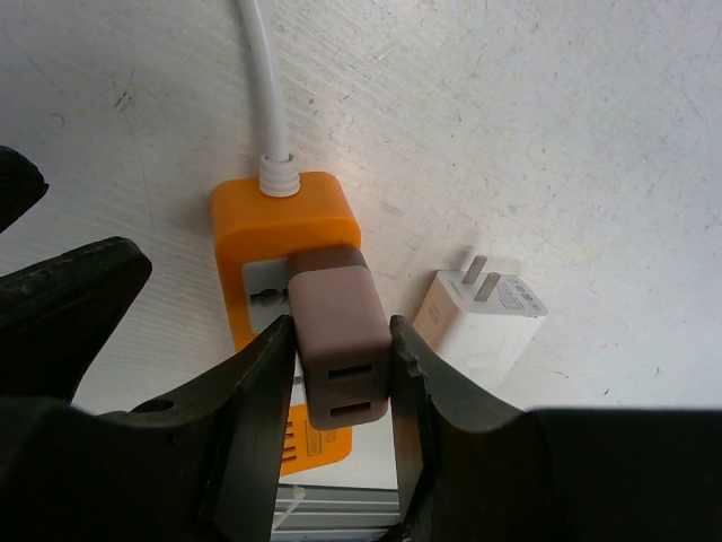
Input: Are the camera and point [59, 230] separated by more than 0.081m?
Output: Yes
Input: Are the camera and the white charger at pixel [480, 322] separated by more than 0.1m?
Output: Yes
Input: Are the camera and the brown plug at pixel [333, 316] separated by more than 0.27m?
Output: No
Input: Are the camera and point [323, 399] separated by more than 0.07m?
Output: Yes
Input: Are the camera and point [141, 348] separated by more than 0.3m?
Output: No
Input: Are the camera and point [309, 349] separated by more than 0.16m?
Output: No
